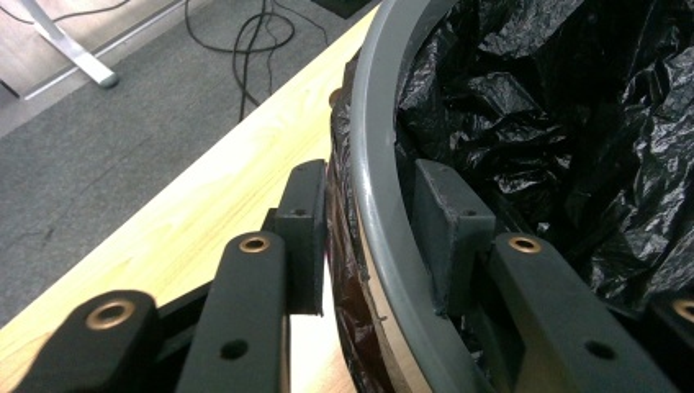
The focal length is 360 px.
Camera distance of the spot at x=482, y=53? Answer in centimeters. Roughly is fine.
around 18 centimeters
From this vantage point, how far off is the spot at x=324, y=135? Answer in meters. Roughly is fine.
around 0.44 meters
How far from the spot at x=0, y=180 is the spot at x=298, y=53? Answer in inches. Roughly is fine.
around 44 inches
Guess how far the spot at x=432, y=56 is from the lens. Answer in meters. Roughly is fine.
around 0.15 meters
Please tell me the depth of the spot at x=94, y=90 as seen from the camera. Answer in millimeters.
around 1337 millimeters
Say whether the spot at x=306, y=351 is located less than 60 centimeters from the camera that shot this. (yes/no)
yes
